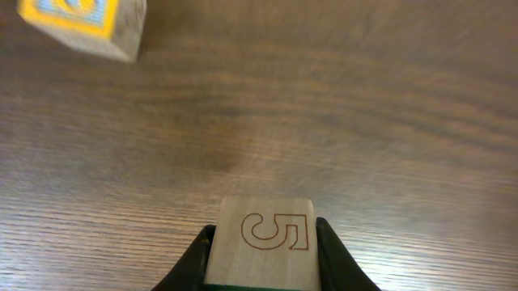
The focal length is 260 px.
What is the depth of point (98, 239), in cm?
12.9
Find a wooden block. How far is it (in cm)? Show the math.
Location: (263, 257)
Opposite edges: (213, 243), (316, 244)
Size in the image = sqrt((316 - 213)^2 + (244 - 243)^2) = 103 px
True size ≈ 3.0 cm
Distance = focal length * true size / size in the image = 260 * 3.0 / 103 = 7.6 cm
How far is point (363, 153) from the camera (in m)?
0.151
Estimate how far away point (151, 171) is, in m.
0.133
